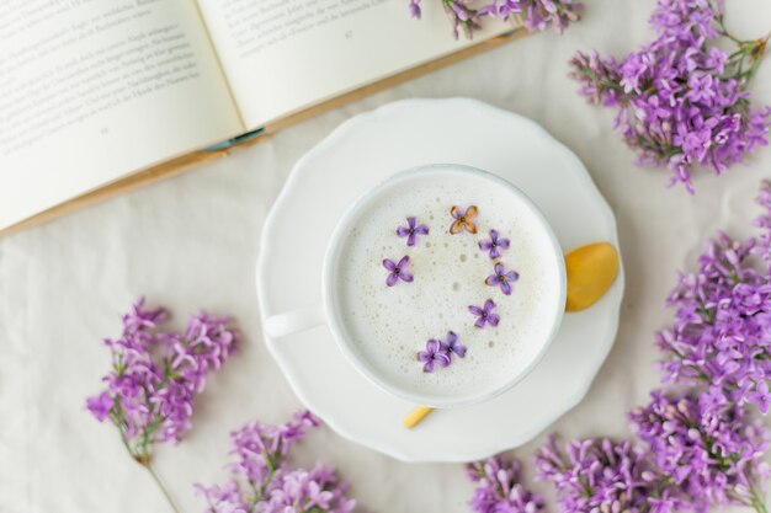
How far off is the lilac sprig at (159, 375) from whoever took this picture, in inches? 23.3
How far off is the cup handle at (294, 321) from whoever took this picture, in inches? 19.8
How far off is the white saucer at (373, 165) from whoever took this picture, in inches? 21.7
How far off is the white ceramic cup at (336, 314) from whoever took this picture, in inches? 20.2
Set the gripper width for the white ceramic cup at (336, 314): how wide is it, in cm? 9.6
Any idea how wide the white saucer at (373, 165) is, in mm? 161
